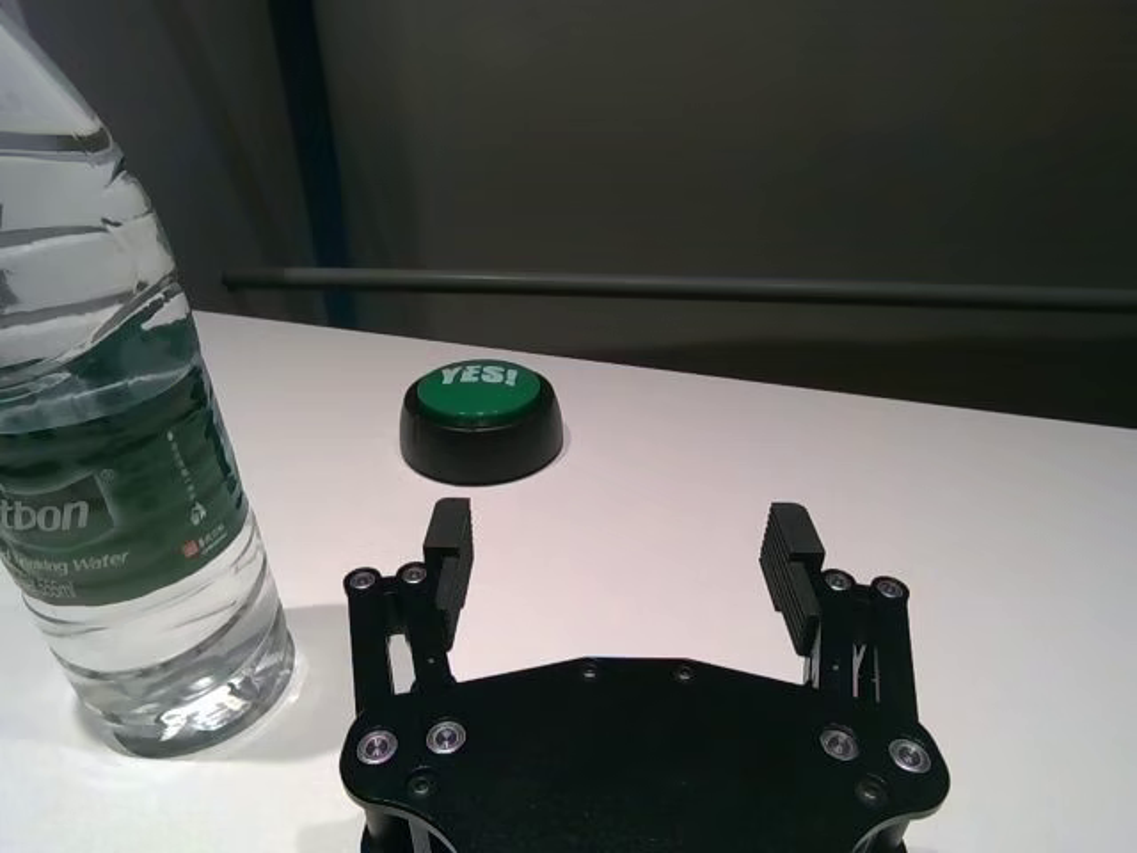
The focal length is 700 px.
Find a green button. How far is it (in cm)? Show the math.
Position in the image: (468, 391)
Endpoints: (418, 393), (539, 393)
Size in the image = 539 - 418 = 121 px
Real size ≈ 6.2 cm
Depth = focal length * real size / size in the image = 700 * 6.2 / 121 = 35.9 cm
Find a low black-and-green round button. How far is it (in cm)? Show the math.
Position in the image: (480, 425)
Endpoints: (400, 422), (560, 422)
Size in the image = 560 - 400 = 160 px
Real size ≈ 8.2 cm
Depth = focal length * real size / size in the image = 700 * 8.2 / 160 = 35.9 cm
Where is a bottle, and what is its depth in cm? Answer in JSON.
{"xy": [132, 550], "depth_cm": 17.9}
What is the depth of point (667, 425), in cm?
39.9
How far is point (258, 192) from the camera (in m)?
0.835
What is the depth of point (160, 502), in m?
0.180
